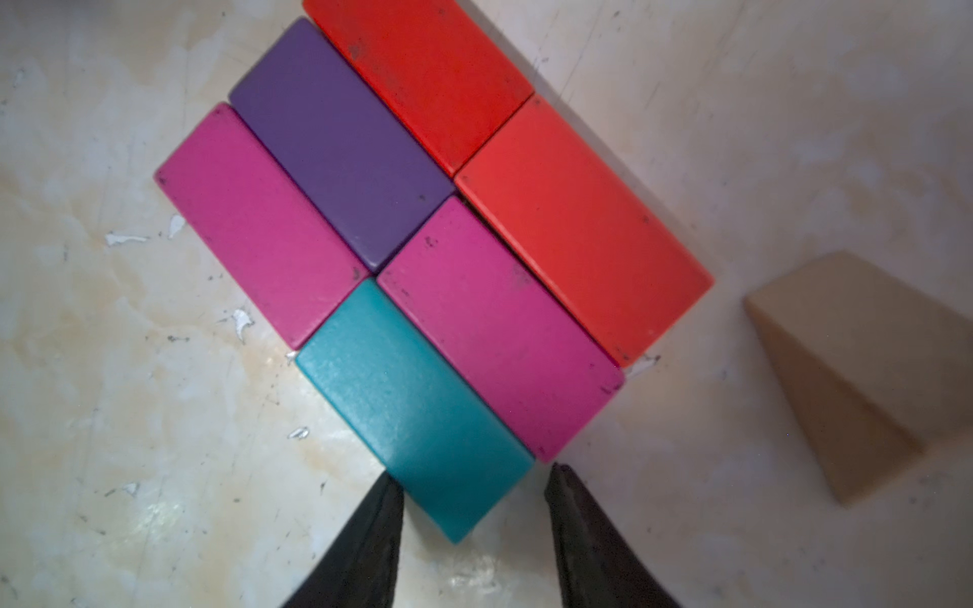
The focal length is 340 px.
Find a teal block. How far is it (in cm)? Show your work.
Pixel: (410, 405)
Opposite edges: (328, 319), (495, 502)
Size in pixels = sqrt((495 - 328)^2 + (502 - 319)^2) = 248 px
Actual size ≈ 6.0 cm
Distance from the camera = focal length * actual size / size in pixels = 340 * 6.0 / 248 = 8.2 cm
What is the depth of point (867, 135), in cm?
9.1
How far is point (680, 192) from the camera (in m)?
0.095
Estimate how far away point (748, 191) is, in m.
0.093
